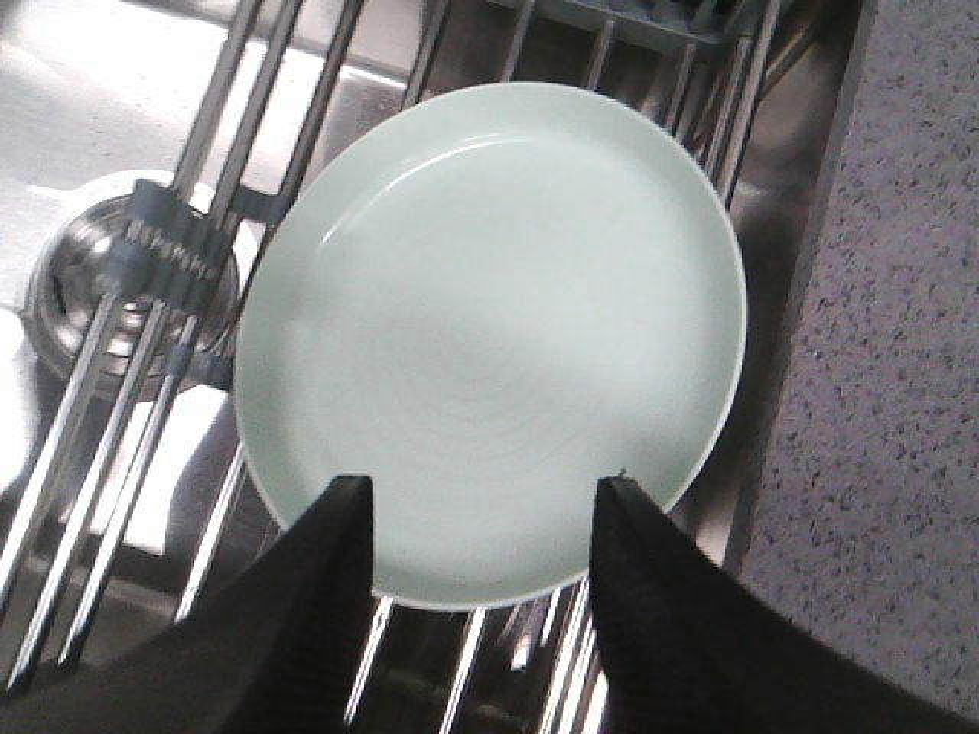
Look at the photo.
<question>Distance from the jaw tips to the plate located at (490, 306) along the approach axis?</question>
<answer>153 millimetres</answer>
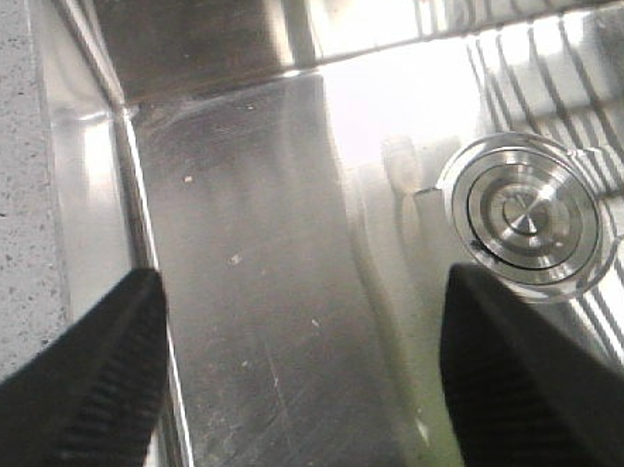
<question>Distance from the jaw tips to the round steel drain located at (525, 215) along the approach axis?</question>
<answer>364 millimetres</answer>
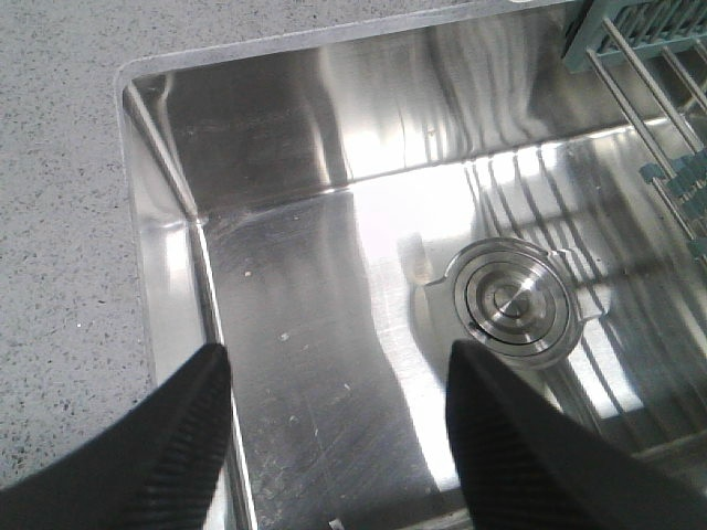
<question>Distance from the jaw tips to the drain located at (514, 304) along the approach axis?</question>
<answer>363 millimetres</answer>
